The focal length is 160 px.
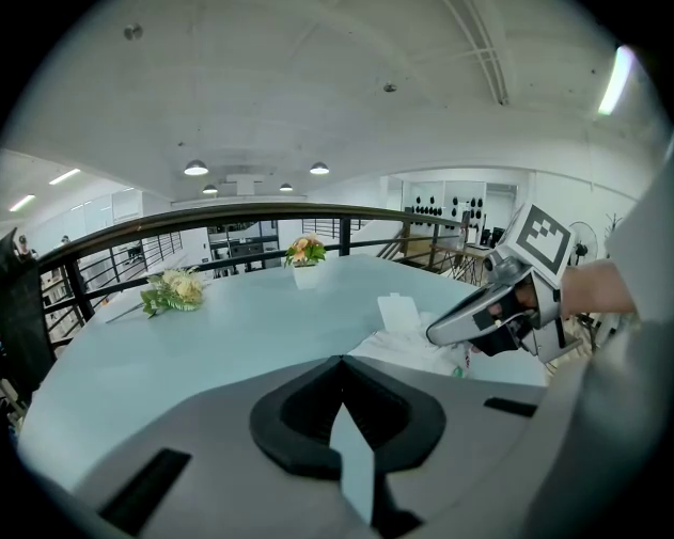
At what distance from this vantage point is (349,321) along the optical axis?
0.992 feet

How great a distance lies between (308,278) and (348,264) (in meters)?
0.294

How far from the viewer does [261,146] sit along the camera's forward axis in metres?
3.696

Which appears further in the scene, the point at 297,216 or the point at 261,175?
the point at 261,175

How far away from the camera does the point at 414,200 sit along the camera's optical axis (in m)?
4.807

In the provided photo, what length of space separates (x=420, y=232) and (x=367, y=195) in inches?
75.50

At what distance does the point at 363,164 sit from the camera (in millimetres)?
3858

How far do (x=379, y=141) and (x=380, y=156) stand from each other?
0.356 metres

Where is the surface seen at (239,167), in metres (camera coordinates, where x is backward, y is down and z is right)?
(-4.339, -3.371, -3.168)

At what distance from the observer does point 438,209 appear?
434.9cm

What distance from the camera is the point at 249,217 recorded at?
23.73 inches

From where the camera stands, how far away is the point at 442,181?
400.9 centimetres

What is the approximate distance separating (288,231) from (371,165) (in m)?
4.388

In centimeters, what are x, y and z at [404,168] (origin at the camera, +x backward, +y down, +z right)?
(-315.9, -230.2, 150.6)

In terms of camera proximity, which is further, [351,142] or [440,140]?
[351,142]

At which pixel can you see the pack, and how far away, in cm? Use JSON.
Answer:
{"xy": [404, 351], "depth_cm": 18.4}

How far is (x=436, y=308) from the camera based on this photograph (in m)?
0.341

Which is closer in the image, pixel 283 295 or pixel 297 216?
pixel 283 295
